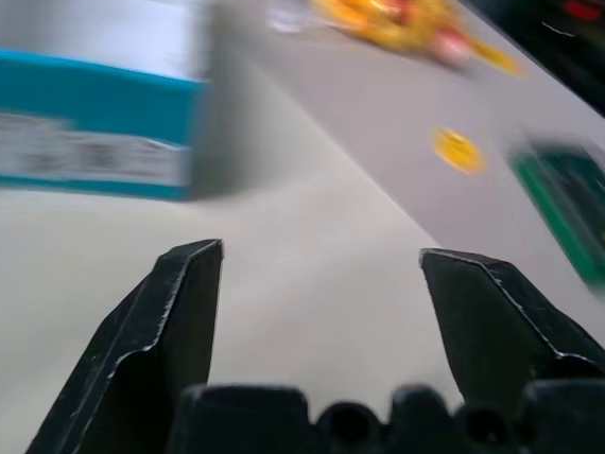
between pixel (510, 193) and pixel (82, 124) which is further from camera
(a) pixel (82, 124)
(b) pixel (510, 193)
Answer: b
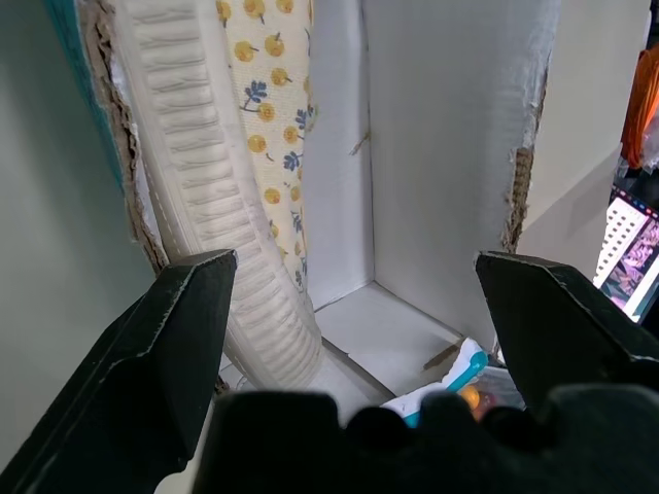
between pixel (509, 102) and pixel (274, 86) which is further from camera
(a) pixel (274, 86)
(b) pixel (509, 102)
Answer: b
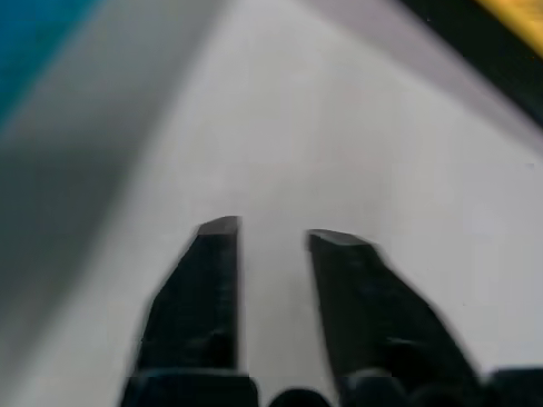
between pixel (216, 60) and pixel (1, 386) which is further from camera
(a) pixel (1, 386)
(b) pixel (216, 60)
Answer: b
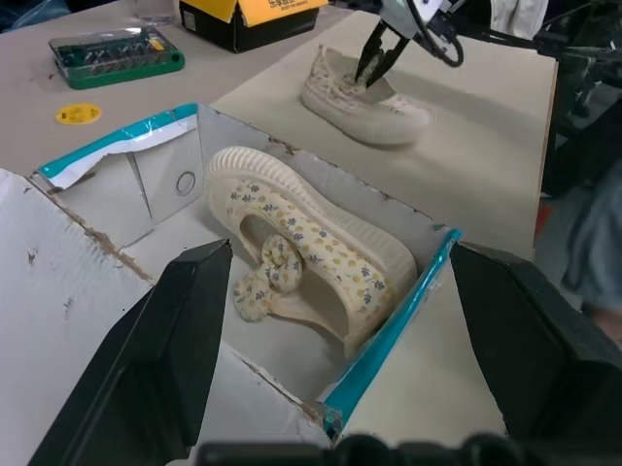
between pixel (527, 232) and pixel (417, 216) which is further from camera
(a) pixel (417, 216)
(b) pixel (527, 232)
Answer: b
